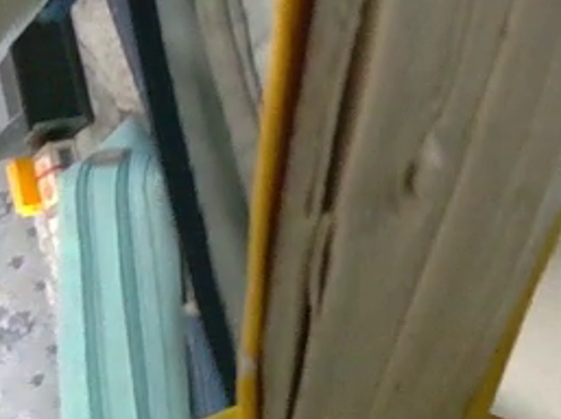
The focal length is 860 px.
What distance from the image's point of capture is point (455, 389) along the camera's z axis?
6.2 centimetres

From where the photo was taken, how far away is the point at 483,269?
0.192 ft

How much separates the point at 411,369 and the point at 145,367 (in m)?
0.447

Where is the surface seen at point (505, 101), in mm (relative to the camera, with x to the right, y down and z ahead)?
(15, -7, 54)

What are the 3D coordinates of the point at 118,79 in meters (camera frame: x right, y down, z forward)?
(-0.096, -0.078, 0.511)

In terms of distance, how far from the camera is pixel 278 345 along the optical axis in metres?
0.060

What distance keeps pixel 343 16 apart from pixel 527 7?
11mm

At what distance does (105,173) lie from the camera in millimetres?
459

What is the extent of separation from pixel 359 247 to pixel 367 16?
0.015 meters

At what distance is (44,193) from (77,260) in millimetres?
186

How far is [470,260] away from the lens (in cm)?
5.8

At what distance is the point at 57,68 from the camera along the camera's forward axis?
560mm

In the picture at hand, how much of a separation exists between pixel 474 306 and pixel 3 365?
0.809 metres

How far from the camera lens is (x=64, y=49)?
0.561m

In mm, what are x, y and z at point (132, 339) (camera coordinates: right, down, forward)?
(-81, 70, 483)

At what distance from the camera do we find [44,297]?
0.816m

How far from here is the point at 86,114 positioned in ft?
1.854
